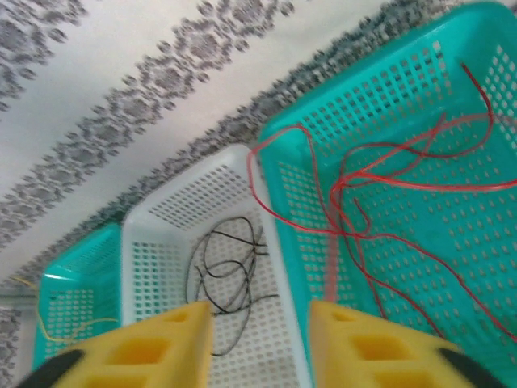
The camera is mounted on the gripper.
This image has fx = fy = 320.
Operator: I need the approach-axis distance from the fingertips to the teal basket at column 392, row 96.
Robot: about 11.9 inches
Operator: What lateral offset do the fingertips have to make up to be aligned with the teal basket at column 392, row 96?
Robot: 6.0 inches to the right
